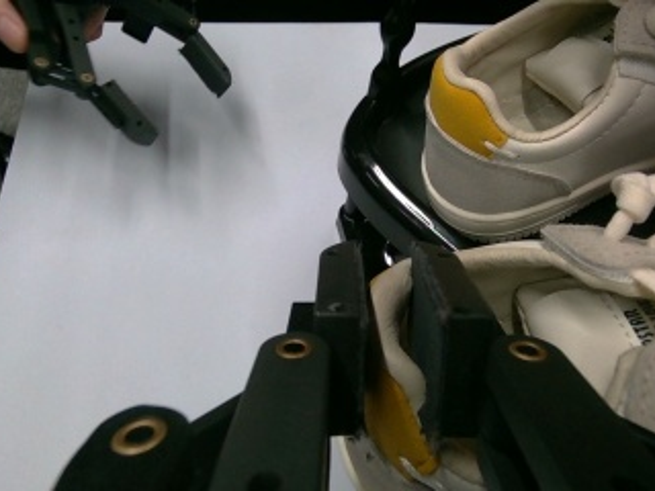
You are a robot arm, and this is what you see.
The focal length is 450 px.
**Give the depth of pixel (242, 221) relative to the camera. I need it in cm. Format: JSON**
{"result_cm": 31.6}

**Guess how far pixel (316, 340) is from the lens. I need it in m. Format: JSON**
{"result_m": 0.073}

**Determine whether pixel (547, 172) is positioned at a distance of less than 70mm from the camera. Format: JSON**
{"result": false}

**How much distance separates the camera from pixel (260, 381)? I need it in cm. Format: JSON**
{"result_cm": 6.4}

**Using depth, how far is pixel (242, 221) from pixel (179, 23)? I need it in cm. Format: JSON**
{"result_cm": 13.8}

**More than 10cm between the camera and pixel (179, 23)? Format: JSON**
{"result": true}

